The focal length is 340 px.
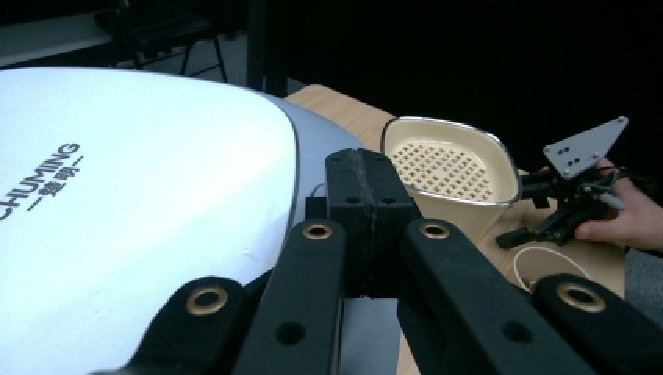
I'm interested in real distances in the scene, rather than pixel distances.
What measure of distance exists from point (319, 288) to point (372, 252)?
0.030 meters

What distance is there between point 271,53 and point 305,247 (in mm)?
1611

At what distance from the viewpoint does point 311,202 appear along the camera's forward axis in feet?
0.323

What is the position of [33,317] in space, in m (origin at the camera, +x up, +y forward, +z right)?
(-0.032, 0.082, -0.073)

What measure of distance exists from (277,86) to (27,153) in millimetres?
1576

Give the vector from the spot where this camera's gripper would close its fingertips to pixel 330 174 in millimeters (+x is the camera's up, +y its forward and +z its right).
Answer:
(6, -9, -10)

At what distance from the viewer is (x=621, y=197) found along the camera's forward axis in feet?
1.291

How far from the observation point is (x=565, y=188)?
413mm

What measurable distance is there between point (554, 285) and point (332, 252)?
0.041 m

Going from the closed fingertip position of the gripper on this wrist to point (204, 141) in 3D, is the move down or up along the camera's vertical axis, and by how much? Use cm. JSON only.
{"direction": "up", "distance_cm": 2.1}

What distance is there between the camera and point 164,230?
104 millimetres

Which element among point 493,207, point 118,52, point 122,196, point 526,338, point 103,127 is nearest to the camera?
point 526,338

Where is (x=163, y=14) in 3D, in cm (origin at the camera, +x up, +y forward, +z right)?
(81.5, 158.5, -79.2)

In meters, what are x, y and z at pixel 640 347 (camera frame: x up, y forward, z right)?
(-0.023, 0.049, 0.045)

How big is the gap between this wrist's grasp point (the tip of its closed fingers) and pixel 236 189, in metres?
0.044

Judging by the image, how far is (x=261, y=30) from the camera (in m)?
1.477

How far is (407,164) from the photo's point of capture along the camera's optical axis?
1.260 ft

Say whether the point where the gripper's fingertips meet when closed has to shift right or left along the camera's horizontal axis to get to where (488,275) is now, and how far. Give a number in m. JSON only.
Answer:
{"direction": "right", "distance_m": 0.019}

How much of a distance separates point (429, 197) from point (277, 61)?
140.0 centimetres

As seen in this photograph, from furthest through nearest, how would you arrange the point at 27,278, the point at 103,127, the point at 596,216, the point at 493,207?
the point at 596,216, the point at 493,207, the point at 103,127, the point at 27,278

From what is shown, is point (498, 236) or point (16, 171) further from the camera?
point (498, 236)

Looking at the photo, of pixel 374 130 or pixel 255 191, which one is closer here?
pixel 255 191

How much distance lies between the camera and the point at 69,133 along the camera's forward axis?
0.400 ft

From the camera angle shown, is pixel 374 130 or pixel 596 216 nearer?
pixel 596 216

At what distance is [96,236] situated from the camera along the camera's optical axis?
9.9 cm

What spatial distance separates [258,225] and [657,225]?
48.0cm

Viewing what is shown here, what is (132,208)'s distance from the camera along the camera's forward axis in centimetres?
10.8
